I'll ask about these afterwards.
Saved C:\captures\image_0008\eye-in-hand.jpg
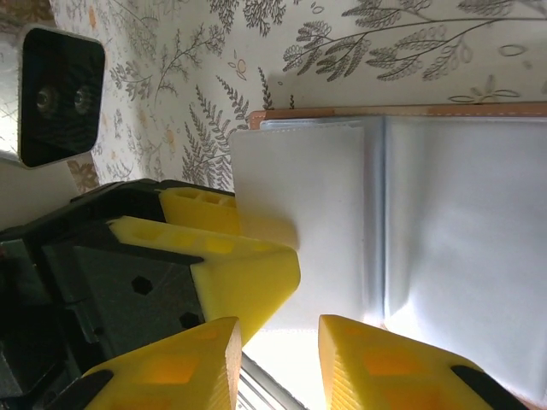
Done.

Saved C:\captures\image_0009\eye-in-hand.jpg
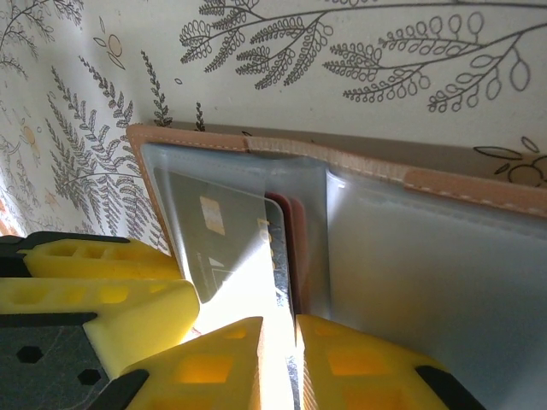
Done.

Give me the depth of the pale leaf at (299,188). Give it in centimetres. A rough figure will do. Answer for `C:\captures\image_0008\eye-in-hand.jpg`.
13 centimeters
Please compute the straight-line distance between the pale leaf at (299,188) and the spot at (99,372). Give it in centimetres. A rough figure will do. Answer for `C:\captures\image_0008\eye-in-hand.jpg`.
9 centimeters
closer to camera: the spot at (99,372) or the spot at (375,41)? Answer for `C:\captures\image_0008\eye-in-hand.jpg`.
the spot at (99,372)
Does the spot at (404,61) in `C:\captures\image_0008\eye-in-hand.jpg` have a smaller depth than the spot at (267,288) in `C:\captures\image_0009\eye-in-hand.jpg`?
no
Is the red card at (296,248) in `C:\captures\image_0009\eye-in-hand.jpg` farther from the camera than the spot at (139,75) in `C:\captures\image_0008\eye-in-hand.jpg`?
no
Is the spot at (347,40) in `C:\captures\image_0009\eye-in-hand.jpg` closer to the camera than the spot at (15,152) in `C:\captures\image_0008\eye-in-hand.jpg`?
yes
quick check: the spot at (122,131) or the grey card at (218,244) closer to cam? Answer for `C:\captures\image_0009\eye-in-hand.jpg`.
the grey card at (218,244)
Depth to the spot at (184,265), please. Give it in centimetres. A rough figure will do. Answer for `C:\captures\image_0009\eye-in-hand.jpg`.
13 centimeters
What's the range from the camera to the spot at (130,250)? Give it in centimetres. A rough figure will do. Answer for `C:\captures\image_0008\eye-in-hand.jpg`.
10 centimeters
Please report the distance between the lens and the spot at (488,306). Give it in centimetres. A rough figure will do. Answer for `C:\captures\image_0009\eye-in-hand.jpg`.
6 centimeters
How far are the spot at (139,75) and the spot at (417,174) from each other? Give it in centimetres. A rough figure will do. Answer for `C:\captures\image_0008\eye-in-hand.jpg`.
28 centimeters
